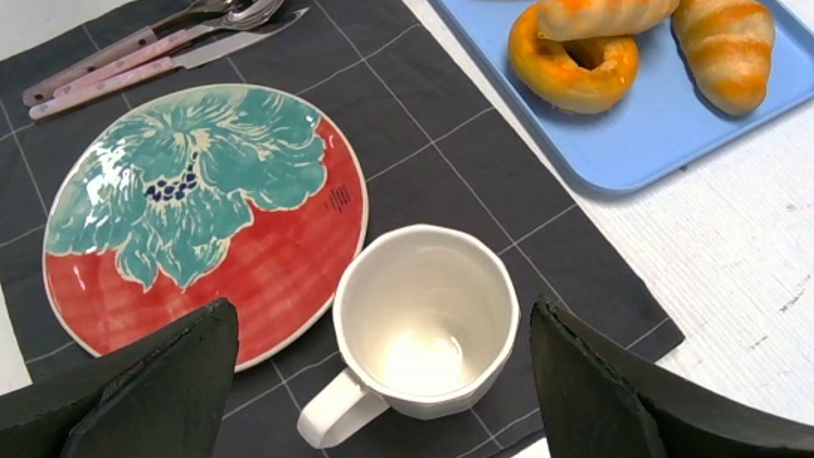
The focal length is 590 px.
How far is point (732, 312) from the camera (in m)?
0.366
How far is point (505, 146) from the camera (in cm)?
42.1
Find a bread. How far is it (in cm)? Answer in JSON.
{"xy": [725, 30], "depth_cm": 40.9}
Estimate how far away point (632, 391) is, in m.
0.091
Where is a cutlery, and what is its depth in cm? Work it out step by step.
Pixel: (223, 46)
Opposite edges: (30, 114), (298, 20)
Apparent span = √((298 − 30)² + (114 − 20)²) = 284 px
True span ≈ 22.4 cm
Depth = focal length × true span ÷ apparent span = 590 × 22.4 ÷ 284 = 46.5 cm
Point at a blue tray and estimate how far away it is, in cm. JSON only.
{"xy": [662, 127], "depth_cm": 41.8}
